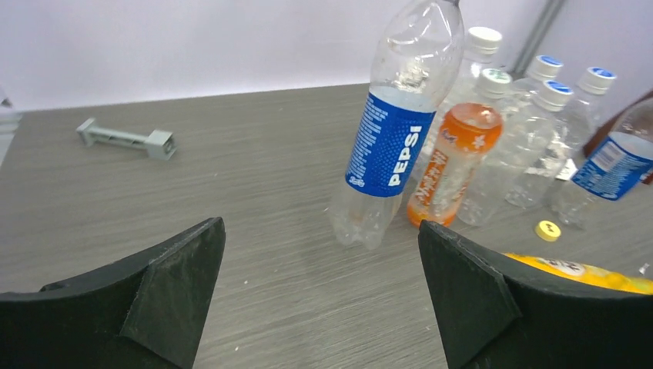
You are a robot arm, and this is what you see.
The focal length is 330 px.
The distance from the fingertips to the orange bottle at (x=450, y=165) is 269 mm.
